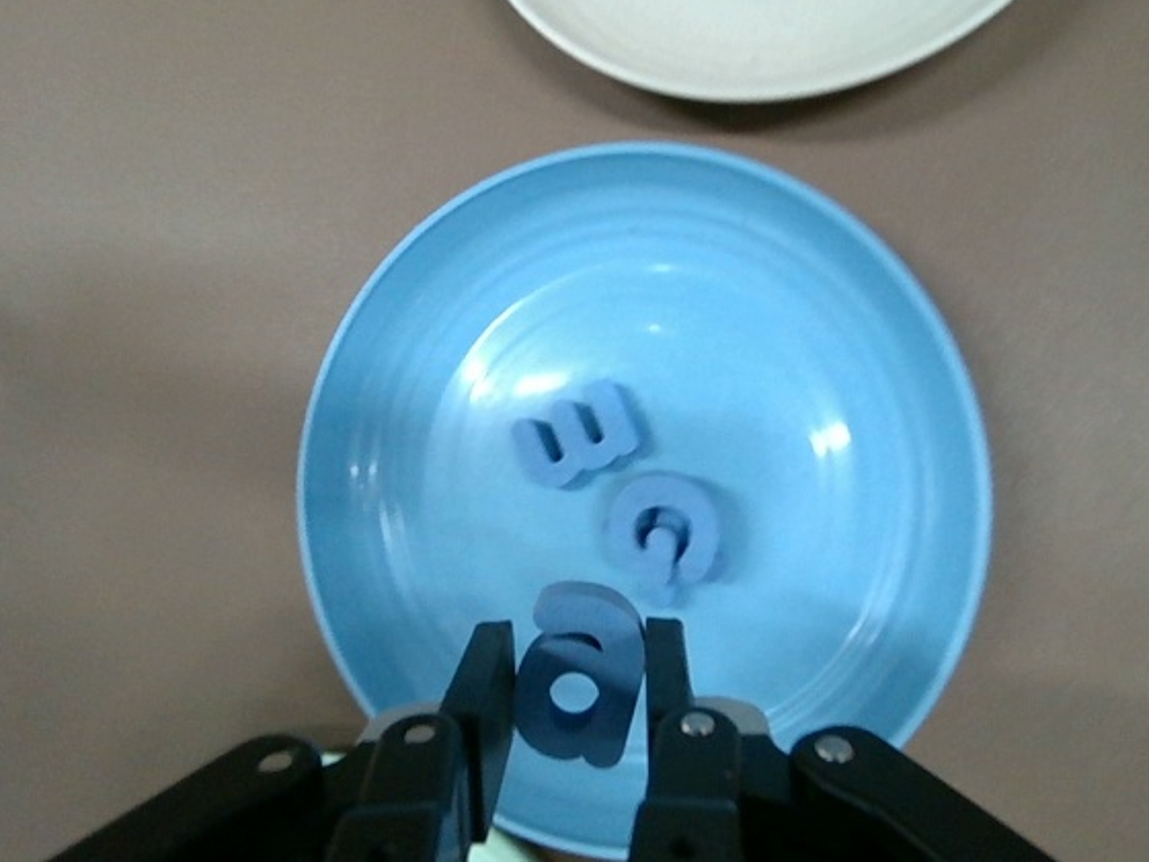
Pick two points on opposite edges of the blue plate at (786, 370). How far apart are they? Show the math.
Real size ≈ 19.5 cm
Opposite edges: (308, 413), (987, 463)
Size in the image = √((987 - 308)² + (463 - 413)²) = 681 px
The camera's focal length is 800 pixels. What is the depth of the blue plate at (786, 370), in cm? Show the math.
Depth = focal length · real size / size in the image = 800 · 19.5 / 681 = 22.9 cm
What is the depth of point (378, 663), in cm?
24.0
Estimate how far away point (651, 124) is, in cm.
26.0
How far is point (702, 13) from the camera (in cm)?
25.4
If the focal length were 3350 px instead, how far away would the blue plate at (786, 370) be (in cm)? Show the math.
Depth = focal length · real size / size in the image = 3350 · 19.5 / 681 = 95.9 cm
